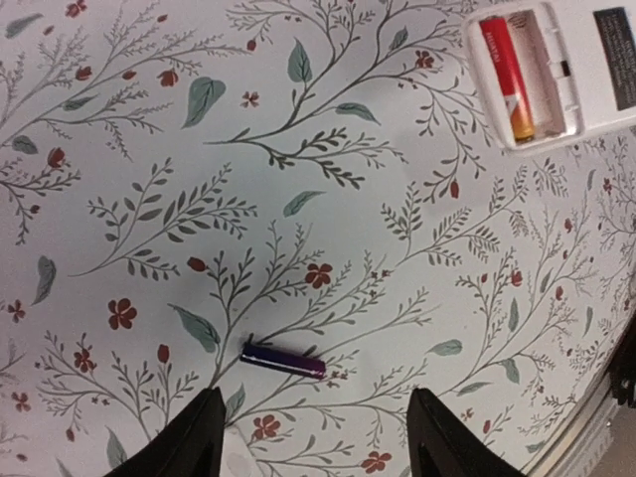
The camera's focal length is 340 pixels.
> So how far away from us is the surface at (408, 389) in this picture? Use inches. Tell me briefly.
Measured from the camera, the surface at (408, 389) is 7.1 inches away.
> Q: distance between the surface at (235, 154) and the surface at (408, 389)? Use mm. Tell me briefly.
Taking depth into account, the surface at (235, 154) and the surface at (408, 389) are 165 millimetres apart.
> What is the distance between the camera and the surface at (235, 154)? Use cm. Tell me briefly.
The surface at (235, 154) is at a depth of 17.0 centimetres.
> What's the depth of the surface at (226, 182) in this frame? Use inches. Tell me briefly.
The surface at (226, 182) lies at roughly 6.6 inches from the camera.
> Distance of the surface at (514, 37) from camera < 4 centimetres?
Nope
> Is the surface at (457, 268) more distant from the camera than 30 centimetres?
Nope
